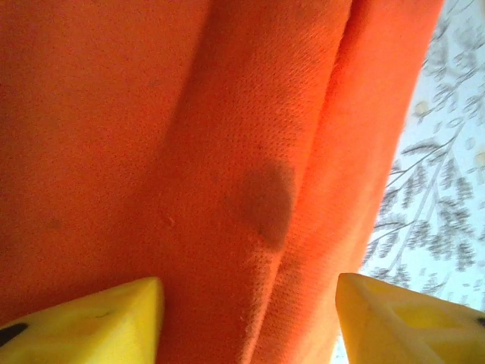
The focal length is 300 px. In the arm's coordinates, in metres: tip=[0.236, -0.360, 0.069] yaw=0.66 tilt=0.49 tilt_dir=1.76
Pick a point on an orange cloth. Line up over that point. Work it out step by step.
Orange cloth: pixel (201, 144)
Where the gripper would land: (250, 290)
Gap right in the image ≈ -0.014 m
Gap up in the image ≈ 0.047 m
Image right, in the arm's axes = (cos(yaw), sin(yaw)) = (cos(0.66), sin(0.66)) = (0.790, 0.613)
Image up, in the arm's axes = (-sin(yaw), cos(yaw)) = (-0.613, 0.790)
Move = gap right × image right + gap up × image up = -0.014 × (0.790, 0.613) + 0.047 × (-0.613, 0.790) = (-0.040, 0.029) m
Goal = tip + move = (0.236, -0.360) + (-0.040, 0.029) = (0.196, -0.331) m
Distance to move = √((-0.040)² + 0.029²) = 0.049 m
Lined up before the move (within 0.02 m)? 0.049 ≥ 0.02, so no
